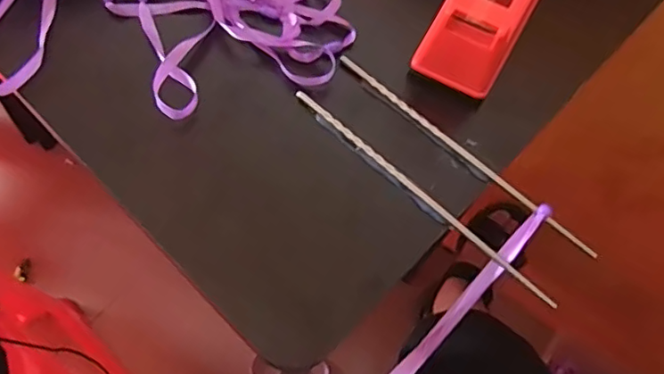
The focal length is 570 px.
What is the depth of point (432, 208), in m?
0.391
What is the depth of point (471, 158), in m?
0.405
